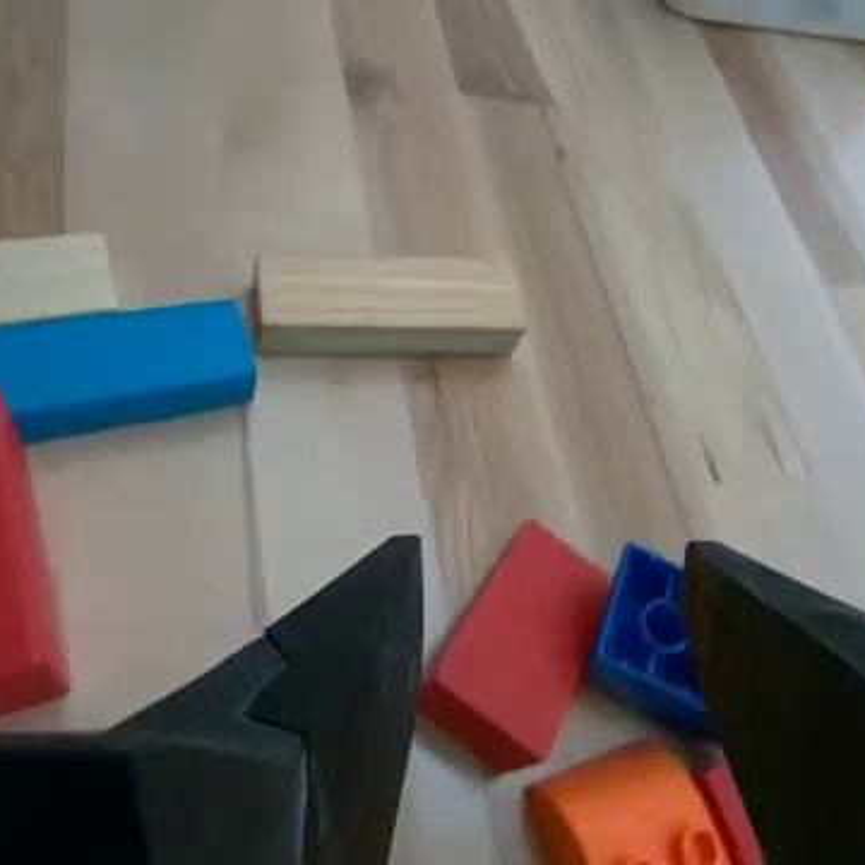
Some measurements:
To wedge a folded napkin into the gap between the red block at [520, 635] and the blue brick at [654, 630], which side of the blue brick at [654, 630] should it go against, from the camera's view: right or left?
Answer:
Left.
In this frame rotated by 180 degrees, is the red block at [520, 635] to the left or right of the blue brick at [654, 630]?
Answer:
Right.
Suppose someone pokes the orange brick at [630, 806] so it slides right in the picture; does it go away from the centre or toward the centre of the frame?
Answer:
Away from the centre.
If the orange brick at [630, 806] were pushed to the left in the image, would it end up nearer the photo's centre?
Answer:
Yes.
